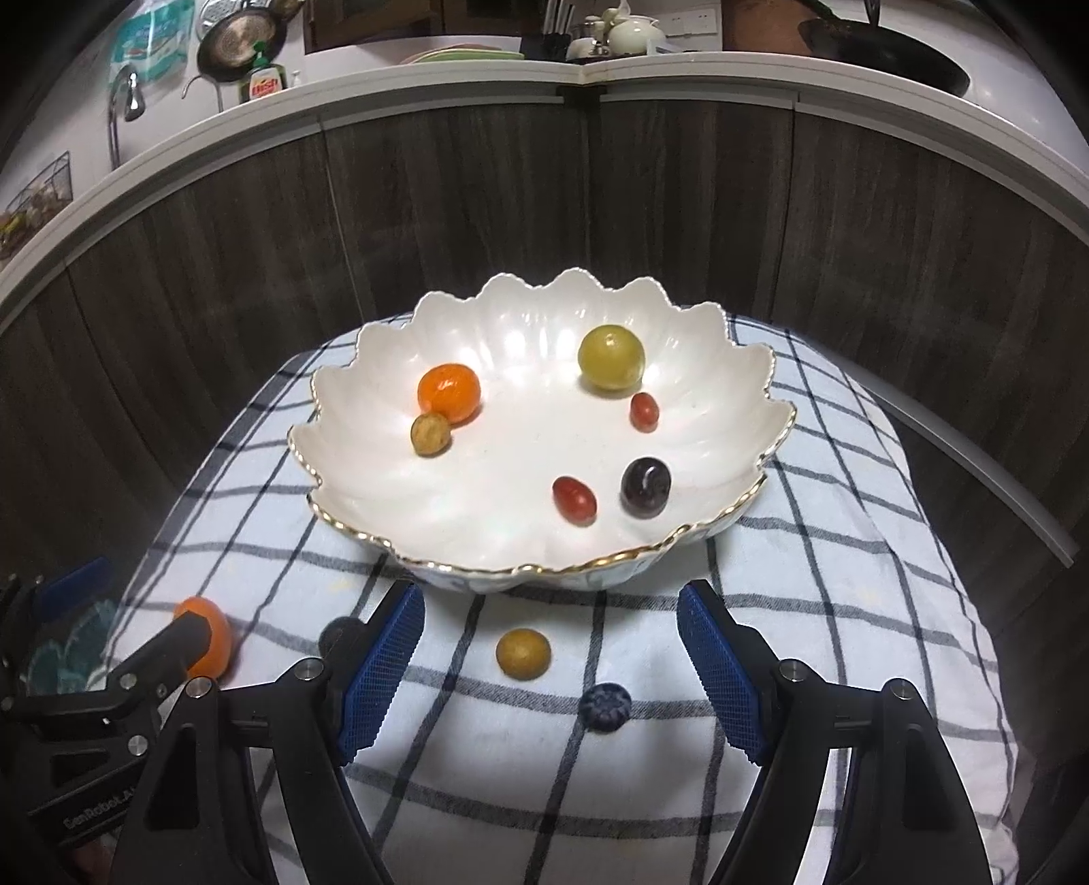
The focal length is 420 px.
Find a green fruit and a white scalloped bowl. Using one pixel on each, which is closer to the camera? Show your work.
Green fruit: pixel (610, 351), depth ≈ 27.5 cm
White scalloped bowl: pixel (470, 517), depth ≈ 22.7 cm
Depths: 22.7 < 27.5
Closer: white scalloped bowl
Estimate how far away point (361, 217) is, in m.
0.459
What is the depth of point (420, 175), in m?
0.472
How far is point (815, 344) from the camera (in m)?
0.469
